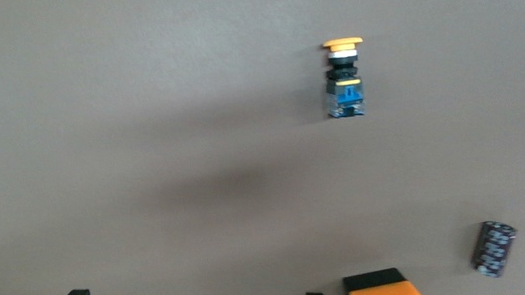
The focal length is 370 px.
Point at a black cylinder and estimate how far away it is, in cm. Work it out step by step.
Pixel: (495, 248)
Edges: (483, 274), (501, 223)
Span in pixels = sqrt((501 - 483)^2 + (274 - 223)^2) = 54 px
Actual span ≈ 6.6 cm
Depth = focal length * actual span / span in pixels = 370 * 6.6 / 54 = 45.2 cm
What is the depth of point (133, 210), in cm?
44.6
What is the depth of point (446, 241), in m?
0.457
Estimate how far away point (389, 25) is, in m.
0.391
